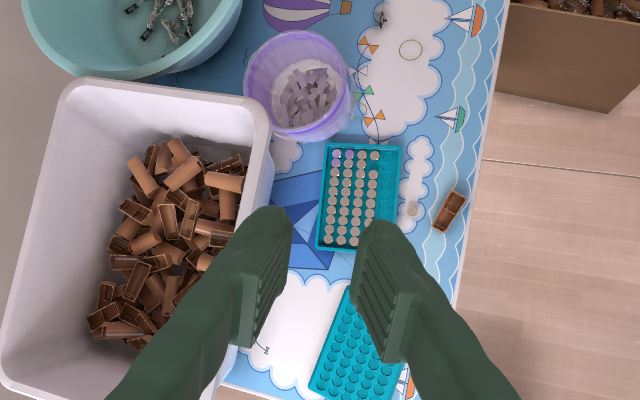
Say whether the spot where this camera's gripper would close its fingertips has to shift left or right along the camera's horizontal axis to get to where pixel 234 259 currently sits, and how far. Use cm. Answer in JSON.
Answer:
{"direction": "left", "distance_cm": 2.5}

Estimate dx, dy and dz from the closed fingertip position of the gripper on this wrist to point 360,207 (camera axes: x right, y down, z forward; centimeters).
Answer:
(4.9, -1.0, 43.3)

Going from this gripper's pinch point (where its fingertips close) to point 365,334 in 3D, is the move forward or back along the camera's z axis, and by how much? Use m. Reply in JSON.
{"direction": "forward", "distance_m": 0.407}

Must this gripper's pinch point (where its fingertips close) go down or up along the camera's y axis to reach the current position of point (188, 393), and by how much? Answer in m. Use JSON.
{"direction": "down", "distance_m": 0.021}

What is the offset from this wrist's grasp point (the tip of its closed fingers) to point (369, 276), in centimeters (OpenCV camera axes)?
(1.5, 0.5, -1.6)

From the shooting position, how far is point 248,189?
50.2 cm

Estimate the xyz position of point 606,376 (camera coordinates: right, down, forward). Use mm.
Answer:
(604, 372, 1052)

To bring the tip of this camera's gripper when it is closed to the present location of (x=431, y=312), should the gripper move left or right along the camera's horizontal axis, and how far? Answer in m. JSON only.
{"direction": "right", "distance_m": 0.029}

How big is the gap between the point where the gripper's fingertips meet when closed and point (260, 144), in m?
0.344

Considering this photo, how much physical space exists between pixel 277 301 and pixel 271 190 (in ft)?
0.461

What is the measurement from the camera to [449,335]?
123 mm

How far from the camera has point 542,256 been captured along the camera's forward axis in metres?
1.112

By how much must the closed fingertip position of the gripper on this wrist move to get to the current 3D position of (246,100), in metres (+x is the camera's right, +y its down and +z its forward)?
(-0.076, -0.122, 0.340)

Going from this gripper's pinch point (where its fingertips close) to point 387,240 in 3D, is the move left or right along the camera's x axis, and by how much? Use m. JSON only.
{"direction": "right", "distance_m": 0.021}

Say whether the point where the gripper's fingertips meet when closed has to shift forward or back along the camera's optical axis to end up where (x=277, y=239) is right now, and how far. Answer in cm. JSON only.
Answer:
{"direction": "back", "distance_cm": 2.1}

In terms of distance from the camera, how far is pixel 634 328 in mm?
1052

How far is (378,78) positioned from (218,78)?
0.720 feet

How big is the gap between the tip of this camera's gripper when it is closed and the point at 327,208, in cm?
43.9

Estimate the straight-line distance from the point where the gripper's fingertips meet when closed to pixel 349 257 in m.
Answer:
0.437

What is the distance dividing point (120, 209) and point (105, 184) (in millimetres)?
37
